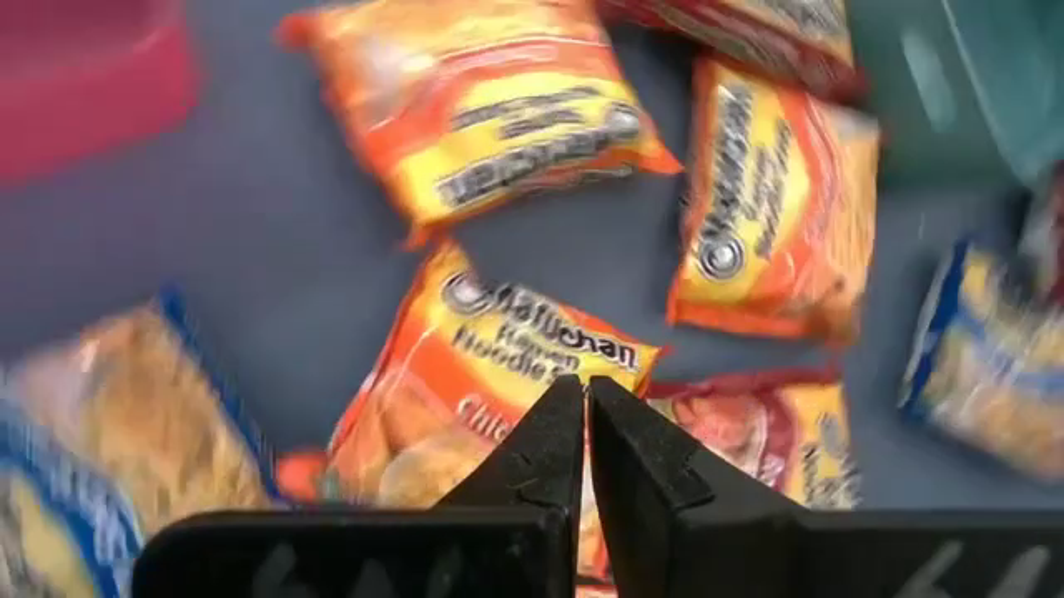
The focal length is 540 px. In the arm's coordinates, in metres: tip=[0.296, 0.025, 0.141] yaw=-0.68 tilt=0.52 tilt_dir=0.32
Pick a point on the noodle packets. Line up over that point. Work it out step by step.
Noodle packets: at (497, 369)
Spot straight below the gripper: (482, 376)
Offset right in the picture ≈ 0.007 m
Offset up in the picture ≈ 0.003 m
Picture right, in the arm's axes = (cos(yaw), sin(yaw)) = (cos(-0.68), sin(-0.68)) = (0.778, -0.629)
Picture up, in the arm's axes = (-sin(yaw), cos(yaw)) = (0.629, 0.778)
Move = offset right × picture right + offset up × picture up = 0.007 × (0.778, -0.629) + 0.003 × (0.629, 0.778) = (0.007, -0.002) m
Target = tip + move = (0.296, 0.025) + (0.007, -0.002) = (0.303, 0.023) m
Distance to move = √(0.007² + (-0.002)²) = 0.007 m
Lined up before the move (within 0.02 m)? 0.007 < 0.02, so yes
